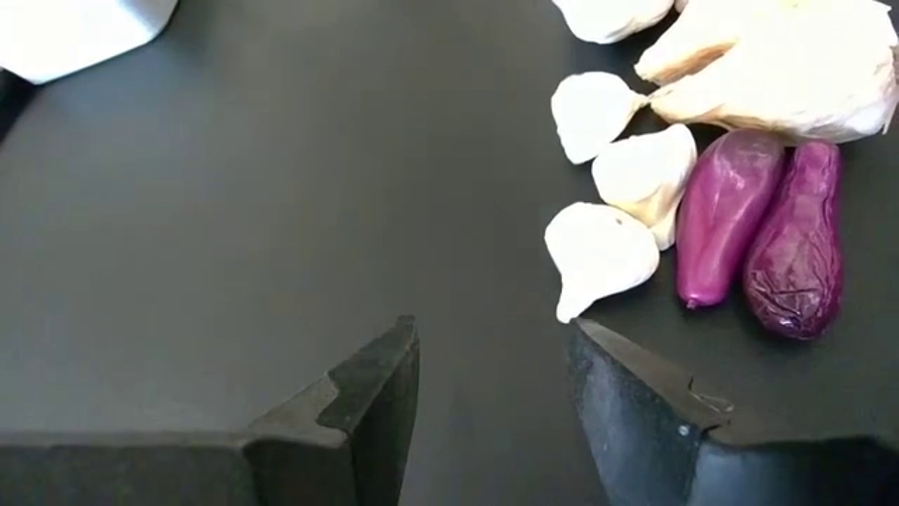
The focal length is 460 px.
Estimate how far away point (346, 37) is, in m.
0.288
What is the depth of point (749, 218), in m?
0.127
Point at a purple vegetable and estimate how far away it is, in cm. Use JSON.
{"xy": [794, 260], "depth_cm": 11.7}
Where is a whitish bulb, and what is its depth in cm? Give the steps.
Location: (600, 243)
Endpoints: (568, 206), (613, 293)
Apparent size = √((613 - 568)² + (293 - 206)²) = 98 px
True size ≈ 3.1 cm
Distance from the camera = focal length · true size / apparent size = 460 · 3.1 / 98 = 14.6 cm
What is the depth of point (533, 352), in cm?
15.9
